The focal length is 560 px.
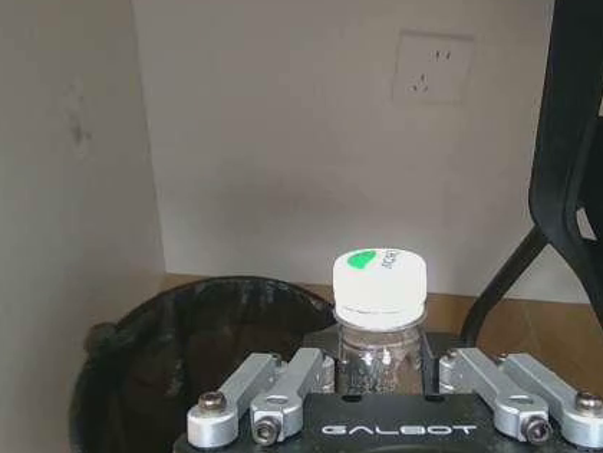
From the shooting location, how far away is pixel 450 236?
33.43 inches

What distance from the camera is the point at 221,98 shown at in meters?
0.73

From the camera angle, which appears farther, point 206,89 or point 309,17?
point 206,89

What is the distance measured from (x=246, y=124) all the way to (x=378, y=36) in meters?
0.21

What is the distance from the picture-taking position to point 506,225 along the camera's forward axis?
832mm

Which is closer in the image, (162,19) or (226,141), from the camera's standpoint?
(162,19)

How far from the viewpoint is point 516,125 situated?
2.404ft

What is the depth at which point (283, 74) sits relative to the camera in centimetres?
70.5

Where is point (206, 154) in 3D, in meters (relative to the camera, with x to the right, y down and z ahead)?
(-0.130, -0.099, 0.787)

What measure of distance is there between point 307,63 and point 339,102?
0.07m

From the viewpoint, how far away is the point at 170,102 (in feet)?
2.43

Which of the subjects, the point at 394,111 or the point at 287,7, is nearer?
the point at 287,7

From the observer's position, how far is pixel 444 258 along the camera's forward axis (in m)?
0.88

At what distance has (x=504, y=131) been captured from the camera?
29.09 inches

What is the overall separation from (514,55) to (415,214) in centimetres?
26.6

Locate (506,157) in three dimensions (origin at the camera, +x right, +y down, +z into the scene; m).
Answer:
(0.286, -0.096, 0.761)

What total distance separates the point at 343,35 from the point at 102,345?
1.425 ft

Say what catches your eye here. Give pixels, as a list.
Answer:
- clear plastic bottle (381,314)
- black bin (190,396)
